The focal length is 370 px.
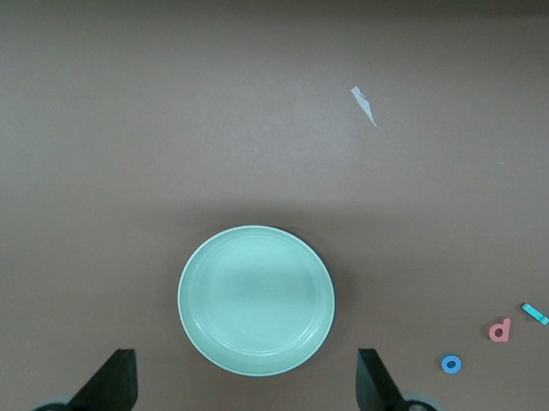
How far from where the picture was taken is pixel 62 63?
47.1 cm

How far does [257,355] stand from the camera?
0.488 meters

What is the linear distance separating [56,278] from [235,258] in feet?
0.820

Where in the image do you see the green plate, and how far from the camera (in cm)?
[257,298], 48.6 cm

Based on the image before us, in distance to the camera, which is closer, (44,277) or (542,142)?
(542,142)

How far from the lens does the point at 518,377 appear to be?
482 millimetres

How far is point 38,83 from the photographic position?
1.557 feet

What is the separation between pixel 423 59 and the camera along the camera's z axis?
0.449 meters

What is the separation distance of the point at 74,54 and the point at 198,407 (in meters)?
0.498

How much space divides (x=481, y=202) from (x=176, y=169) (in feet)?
1.262

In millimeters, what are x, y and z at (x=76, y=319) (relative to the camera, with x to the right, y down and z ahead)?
(-274, 158, 505)

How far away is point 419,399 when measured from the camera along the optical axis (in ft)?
1.609

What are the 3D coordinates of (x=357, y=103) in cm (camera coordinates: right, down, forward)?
(10.1, -12.5, 45.8)

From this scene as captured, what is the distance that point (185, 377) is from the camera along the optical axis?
50.6 cm

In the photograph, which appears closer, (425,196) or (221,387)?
(425,196)

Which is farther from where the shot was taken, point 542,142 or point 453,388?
point 453,388

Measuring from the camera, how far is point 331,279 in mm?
481

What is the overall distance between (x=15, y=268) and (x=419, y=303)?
546mm
